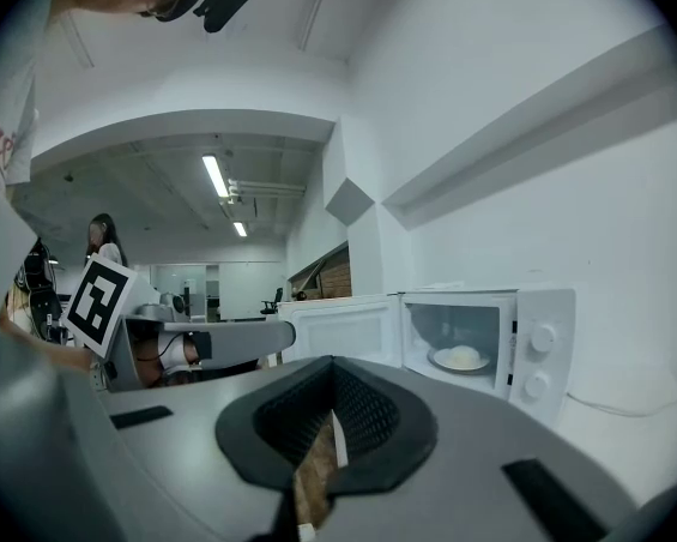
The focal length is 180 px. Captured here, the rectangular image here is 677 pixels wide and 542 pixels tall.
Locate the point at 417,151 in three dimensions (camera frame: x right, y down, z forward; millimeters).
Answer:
(338, -507, 655)

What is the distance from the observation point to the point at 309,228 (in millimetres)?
2779

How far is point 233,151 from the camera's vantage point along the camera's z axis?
2.11 m

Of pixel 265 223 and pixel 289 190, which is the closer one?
pixel 289 190

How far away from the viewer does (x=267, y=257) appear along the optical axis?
5.21 metres

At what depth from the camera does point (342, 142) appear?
3.114ft

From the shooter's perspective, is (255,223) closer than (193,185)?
No

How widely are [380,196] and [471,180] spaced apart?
0.46 m

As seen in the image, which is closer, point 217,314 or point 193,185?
point 193,185

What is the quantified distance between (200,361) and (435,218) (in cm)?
93.9

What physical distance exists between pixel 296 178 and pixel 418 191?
118.80 inches

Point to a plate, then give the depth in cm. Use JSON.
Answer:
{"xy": [443, 356], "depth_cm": 44.0}

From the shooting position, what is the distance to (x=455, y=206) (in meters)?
0.68

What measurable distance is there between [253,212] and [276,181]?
1.22 metres

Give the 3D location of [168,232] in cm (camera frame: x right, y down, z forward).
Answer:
(-515.7, -117.0, 422.1)

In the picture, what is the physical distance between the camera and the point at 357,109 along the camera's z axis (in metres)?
1.08

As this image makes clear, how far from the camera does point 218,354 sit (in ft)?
0.34

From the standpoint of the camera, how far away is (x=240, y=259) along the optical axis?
4.96 metres
